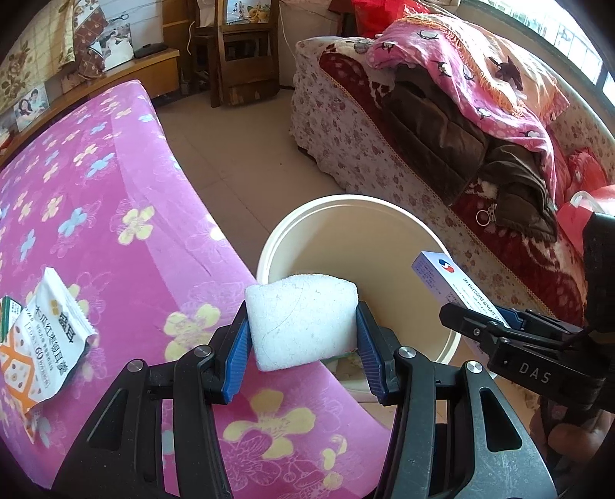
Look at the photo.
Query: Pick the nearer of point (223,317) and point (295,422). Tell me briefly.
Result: Weighing point (223,317) against point (295,422) for camera distance, the nearer is point (295,422).
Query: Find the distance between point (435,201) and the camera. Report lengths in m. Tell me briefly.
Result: The camera is separated from point (435,201) by 0.495 metres.
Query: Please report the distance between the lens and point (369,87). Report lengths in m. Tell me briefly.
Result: In camera coordinates, point (369,87) has a depth of 0.477 metres.
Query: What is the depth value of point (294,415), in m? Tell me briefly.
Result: Relative to the camera, point (294,415) sits at a depth of 0.110 metres.
